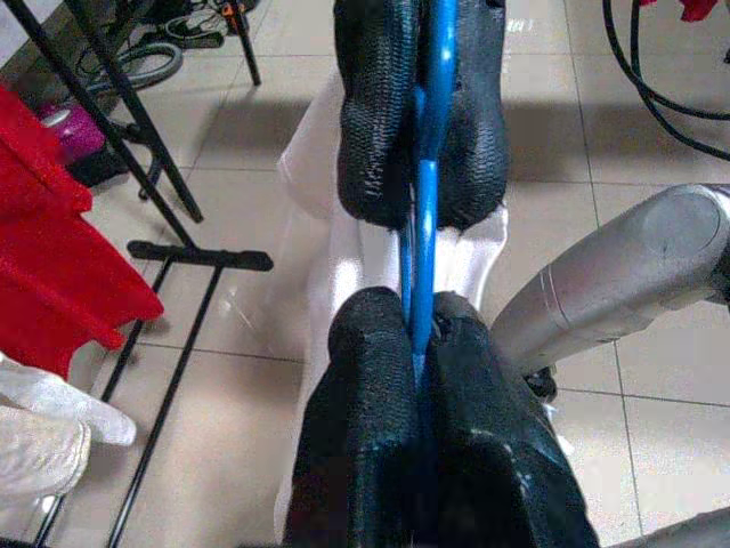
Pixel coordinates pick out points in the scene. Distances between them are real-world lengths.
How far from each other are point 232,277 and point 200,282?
0.075 metres

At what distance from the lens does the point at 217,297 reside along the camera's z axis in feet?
3.323

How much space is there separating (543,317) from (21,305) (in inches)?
26.74

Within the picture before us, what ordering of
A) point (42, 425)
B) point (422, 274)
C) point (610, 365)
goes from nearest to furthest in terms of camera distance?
point (422, 274) → point (42, 425) → point (610, 365)

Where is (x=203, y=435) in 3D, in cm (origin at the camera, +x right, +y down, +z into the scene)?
(-31.5, 30.6, 87.2)

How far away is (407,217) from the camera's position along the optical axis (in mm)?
91

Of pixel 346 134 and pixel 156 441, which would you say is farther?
pixel 156 441

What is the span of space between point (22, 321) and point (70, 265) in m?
0.099

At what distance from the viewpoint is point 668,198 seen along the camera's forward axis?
34.5cm

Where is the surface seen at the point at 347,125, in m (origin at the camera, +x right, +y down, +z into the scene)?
(-0.004, -0.028, 0.088)

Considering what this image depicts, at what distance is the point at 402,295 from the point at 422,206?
0.020 meters

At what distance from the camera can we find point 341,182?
90mm

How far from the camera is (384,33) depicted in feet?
0.271

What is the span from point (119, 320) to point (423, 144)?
34.02 inches

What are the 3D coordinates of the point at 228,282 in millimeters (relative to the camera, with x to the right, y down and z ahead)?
(-314, 20, 1029)

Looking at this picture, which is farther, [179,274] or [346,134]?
[179,274]

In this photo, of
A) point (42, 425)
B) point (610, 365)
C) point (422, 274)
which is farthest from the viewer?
point (610, 365)

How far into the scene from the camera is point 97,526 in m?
0.828

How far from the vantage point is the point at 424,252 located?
7.7 centimetres

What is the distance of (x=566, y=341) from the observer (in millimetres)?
447

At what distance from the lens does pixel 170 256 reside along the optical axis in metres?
1.080

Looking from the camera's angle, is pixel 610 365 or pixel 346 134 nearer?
pixel 346 134

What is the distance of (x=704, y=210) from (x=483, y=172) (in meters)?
0.323
